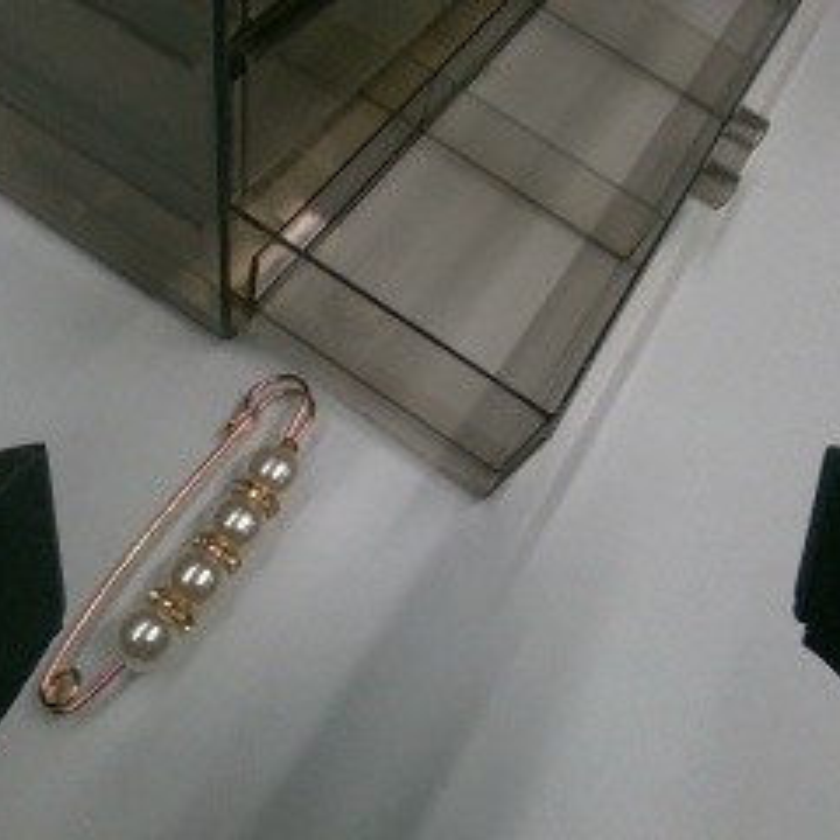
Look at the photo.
**The pin — how long is it, in mm? Roughly is fine.**
75

**distance camera the pin
Give it in mm. Roughly is fine.**
131

